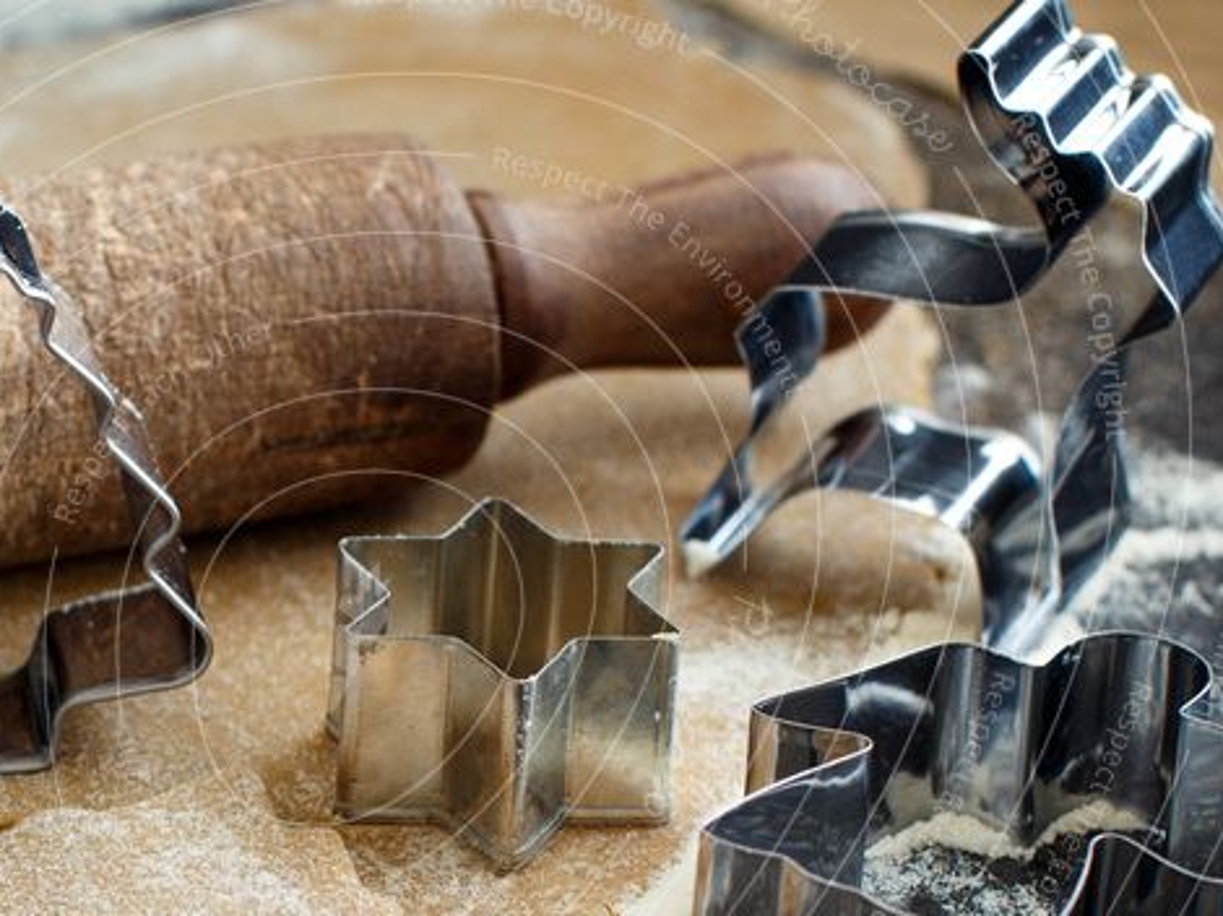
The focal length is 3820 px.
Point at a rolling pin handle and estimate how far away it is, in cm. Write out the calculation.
Location: (654, 266)
Edge pixels: (503, 313), (878, 199)
Size in the image = √((878 − 503)² + (313 − 199)²) = 392 px
Actual size ≈ 5.6 cm
Distance from the camera = focal length × actual size ÷ size in the image = 3820 × 5.6 ÷ 392 = 54.6 cm
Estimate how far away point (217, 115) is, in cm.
66.4
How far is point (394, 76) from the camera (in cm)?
68.3
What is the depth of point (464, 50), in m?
0.693
